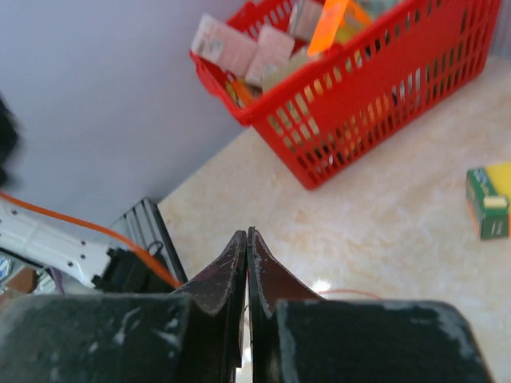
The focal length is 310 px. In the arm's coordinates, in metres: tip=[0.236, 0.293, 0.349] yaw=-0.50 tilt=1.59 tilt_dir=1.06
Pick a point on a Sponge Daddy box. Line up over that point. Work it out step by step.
Sponge Daddy box: at (489, 183)
Going straight down, the gripper lands at: (371, 375)
Gap right in the image ≈ 0.196 m
Gap up in the image ≈ 0.173 m
Image right, in the arm's axes = (cos(yaw), sin(yaw)) = (cos(-0.50), sin(-0.50)) = (0.878, -0.479)
Image up, in the arm's axes = (-sin(yaw), cos(yaw)) = (0.479, 0.878)
Move = gap right × image right + gap up × image up = 0.196 × (0.878, -0.479) + 0.173 × (0.479, 0.878) = (0.255, 0.058) m
Target = tip + move = (0.236, 0.293) + (0.255, 0.058) = (0.491, 0.351) m
Length of the move = √(0.255² + 0.058²) = 0.262 m
Lined up before the move (within 0.02 m)? 0.262 ≥ 0.02, so no
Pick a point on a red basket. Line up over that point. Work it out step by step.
Red basket: at (323, 117)
Going straight down, the gripper lands at: (371, 375)
Gap right in the image ≈ 0.033 m, after correcting for the viewing angle (in raw pixels, the point is left of the landing spot)
Gap up in the image ≈ 0.307 m
Image right, in the arm's axes = (cos(yaw), sin(yaw)) = (cos(-0.50), sin(-0.50)) = (0.878, -0.479)
Image up, in the arm's axes = (-sin(yaw), cos(yaw)) = (0.479, 0.878)
Move = gap right × image right + gap up × image up = 0.033 × (0.878, -0.479) + 0.307 × (0.479, 0.878) = (0.176, 0.254) m
Target = tip + move = (0.236, 0.293) + (0.176, 0.254) = (0.412, 0.547) m
Length of the move = √(0.176² + 0.254²) = 0.309 m
Lined up before the move (within 0.02 m)? 0.309 ≥ 0.02, so no
